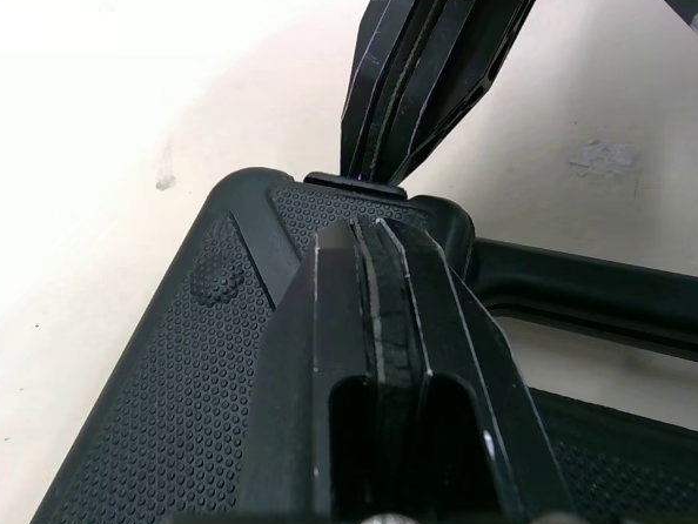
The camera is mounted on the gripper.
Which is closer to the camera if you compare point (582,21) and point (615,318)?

That's point (615,318).

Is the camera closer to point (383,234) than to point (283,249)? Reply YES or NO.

YES

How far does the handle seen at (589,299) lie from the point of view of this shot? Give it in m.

Estimated at 0.104 m.

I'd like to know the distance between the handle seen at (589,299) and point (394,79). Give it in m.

Just about 0.071 m.

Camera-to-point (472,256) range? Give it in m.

It's 0.116 m away.

